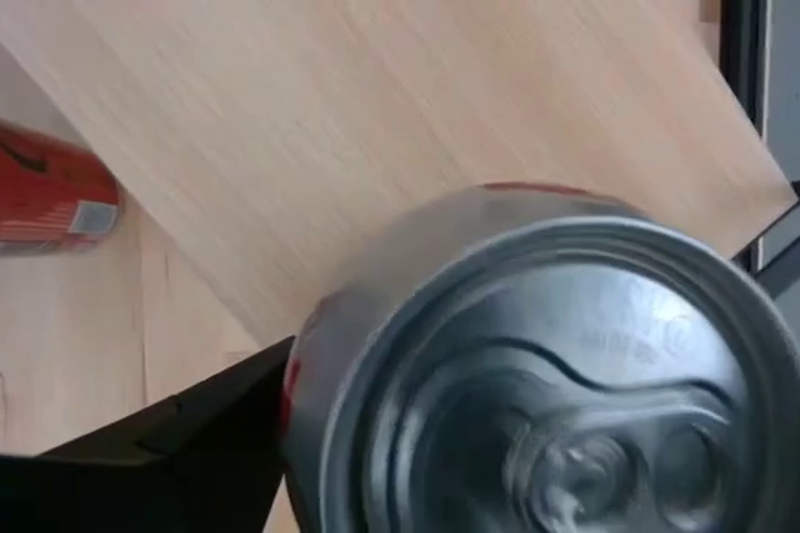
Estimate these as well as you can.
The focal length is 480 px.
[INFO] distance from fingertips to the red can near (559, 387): 46 mm.
